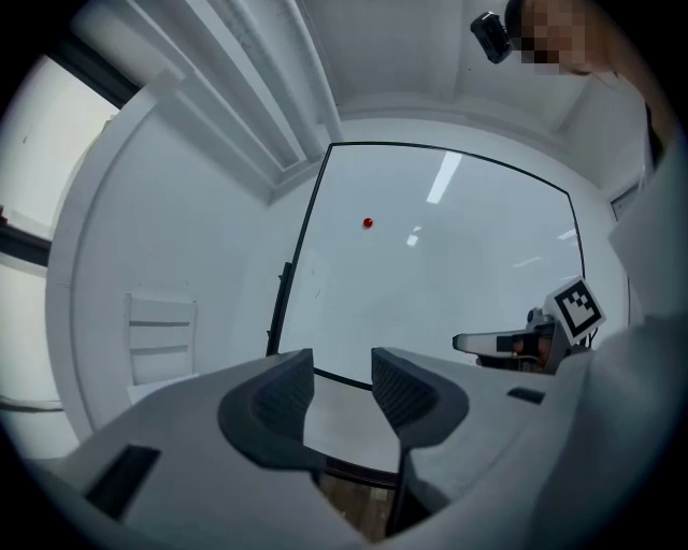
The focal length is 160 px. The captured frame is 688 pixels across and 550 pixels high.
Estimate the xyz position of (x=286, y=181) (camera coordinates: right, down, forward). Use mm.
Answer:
(-432, -700, 1120)

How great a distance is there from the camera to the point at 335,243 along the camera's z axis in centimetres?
53.3

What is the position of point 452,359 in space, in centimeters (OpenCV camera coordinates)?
(31.6, 25.4, 38.5)

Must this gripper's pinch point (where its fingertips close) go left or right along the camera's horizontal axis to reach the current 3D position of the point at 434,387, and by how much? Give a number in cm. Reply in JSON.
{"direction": "right", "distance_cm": 2.4}

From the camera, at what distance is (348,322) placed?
0.47 metres

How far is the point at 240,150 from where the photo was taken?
29.83 inches

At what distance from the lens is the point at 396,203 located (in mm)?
513

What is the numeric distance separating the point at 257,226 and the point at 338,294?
0.89 m

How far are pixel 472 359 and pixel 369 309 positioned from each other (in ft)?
1.15

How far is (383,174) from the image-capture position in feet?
1.79

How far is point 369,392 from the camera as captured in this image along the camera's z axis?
688mm

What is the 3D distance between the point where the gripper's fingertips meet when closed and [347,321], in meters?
0.38

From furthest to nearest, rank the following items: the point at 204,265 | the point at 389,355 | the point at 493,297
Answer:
the point at 204,265
the point at 493,297
the point at 389,355

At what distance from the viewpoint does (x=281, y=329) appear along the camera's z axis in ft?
1.70

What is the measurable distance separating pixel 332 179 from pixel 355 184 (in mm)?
97

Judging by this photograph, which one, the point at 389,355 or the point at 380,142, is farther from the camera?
the point at 380,142

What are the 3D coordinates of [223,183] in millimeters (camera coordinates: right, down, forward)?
(-668, -497, 722)

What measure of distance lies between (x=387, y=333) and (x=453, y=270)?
27.2 cm

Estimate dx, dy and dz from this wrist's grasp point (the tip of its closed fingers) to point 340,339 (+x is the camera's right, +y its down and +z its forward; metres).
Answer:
(-0.016, 0.153, 0.360)

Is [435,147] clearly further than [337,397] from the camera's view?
No

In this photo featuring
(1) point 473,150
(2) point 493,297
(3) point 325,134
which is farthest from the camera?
(3) point 325,134

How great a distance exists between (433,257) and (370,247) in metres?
0.20

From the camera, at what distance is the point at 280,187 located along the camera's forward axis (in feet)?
3.67

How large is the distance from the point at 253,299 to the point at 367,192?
90.2cm

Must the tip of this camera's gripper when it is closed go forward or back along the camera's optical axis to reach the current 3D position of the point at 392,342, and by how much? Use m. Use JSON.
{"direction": "forward", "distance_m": 0.326}

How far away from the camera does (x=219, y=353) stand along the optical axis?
0.82 meters

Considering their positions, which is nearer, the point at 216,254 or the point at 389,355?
the point at 389,355
